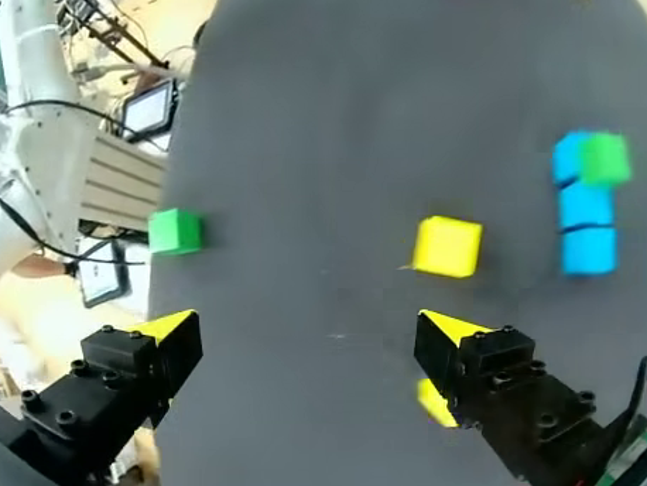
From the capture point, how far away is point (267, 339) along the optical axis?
21.0 centimetres

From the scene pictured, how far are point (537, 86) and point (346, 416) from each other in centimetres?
30.5

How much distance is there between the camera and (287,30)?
0.762 feet

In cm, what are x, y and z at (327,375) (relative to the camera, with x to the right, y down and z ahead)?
(0.3, 9.5, 19.9)

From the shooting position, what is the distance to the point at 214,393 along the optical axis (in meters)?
0.216

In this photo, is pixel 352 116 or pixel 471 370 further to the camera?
pixel 352 116

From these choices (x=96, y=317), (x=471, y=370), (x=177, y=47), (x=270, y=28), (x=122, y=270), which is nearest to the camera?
(x=471, y=370)

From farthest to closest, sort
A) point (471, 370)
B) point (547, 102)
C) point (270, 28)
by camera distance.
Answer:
point (270, 28)
point (547, 102)
point (471, 370)

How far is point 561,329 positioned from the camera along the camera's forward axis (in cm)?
16.3

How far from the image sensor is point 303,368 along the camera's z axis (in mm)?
203

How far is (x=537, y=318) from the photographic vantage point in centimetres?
16.9

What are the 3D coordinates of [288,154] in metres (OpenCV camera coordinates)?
(-0.026, -0.067, 0.219)

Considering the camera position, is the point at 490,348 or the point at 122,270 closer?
the point at 490,348

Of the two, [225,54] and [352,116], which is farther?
[225,54]

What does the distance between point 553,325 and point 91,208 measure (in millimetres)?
621

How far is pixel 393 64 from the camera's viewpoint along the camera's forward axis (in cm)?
20.8

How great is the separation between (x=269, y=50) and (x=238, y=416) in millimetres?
325

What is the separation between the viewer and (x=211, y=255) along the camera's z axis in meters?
0.225

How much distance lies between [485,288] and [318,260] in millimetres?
118

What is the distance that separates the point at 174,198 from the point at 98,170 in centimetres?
31.8

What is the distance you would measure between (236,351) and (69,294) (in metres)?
1.654

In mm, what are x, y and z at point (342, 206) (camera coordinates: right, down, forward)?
(13, -25, 207)

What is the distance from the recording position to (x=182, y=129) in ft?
0.802
